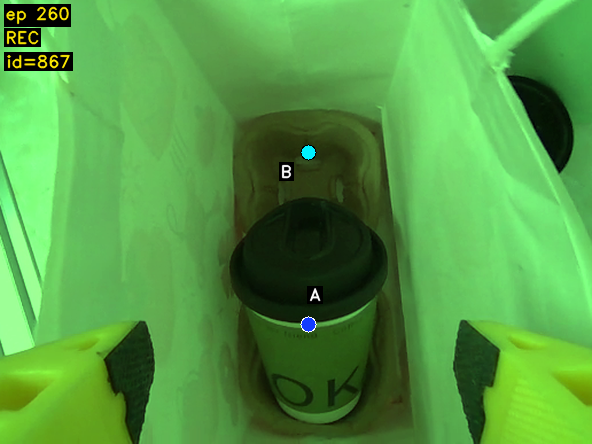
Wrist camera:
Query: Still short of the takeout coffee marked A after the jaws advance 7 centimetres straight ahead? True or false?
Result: true
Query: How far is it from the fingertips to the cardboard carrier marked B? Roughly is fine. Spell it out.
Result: twenty-four centimetres
